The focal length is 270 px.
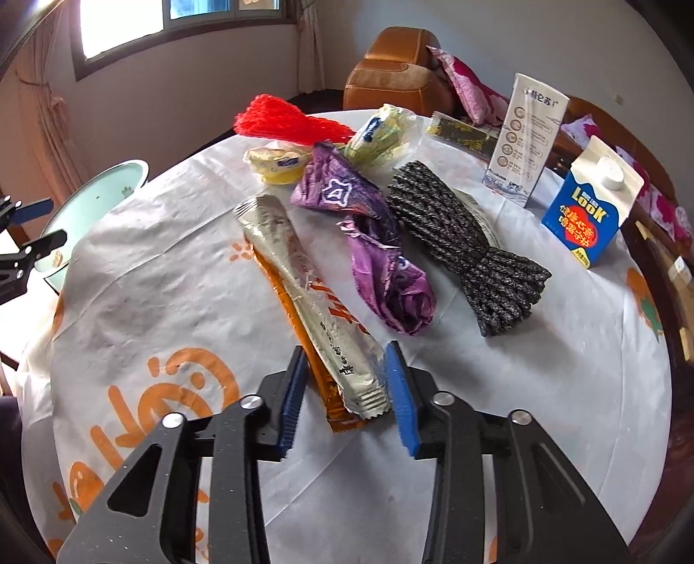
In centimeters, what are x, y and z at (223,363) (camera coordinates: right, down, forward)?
(-6.1, 4.0, 12.3)

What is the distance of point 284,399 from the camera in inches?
3.14

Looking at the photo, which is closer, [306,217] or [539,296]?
[539,296]

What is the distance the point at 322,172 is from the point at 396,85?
1.032 metres

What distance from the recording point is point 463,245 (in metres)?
0.140

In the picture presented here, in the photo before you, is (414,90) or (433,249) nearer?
(433,249)

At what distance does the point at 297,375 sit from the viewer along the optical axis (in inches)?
3.74

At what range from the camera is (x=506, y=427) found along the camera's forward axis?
6.4 centimetres

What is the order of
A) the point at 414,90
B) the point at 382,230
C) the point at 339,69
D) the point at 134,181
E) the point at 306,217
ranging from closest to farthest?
the point at 382,230 < the point at 306,217 < the point at 134,181 < the point at 414,90 < the point at 339,69

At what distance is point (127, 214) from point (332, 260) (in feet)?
0.605

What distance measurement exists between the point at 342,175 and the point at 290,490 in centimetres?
17.6

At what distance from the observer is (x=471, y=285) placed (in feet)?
0.468

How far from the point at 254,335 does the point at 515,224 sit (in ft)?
0.751

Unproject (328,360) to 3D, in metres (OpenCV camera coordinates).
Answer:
(-0.006, 0.032, 0.112)

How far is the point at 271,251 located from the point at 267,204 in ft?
0.110

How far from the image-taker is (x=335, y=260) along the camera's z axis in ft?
0.546

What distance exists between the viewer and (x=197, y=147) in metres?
1.326

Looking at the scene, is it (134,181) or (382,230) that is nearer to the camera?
(382,230)

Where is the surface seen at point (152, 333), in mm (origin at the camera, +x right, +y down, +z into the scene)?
(-111, 28, 125)

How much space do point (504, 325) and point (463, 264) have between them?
1.66 inches

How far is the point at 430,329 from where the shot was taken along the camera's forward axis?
0.461 ft

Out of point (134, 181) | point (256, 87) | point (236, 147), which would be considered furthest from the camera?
point (256, 87)

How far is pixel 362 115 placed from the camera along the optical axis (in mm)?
312
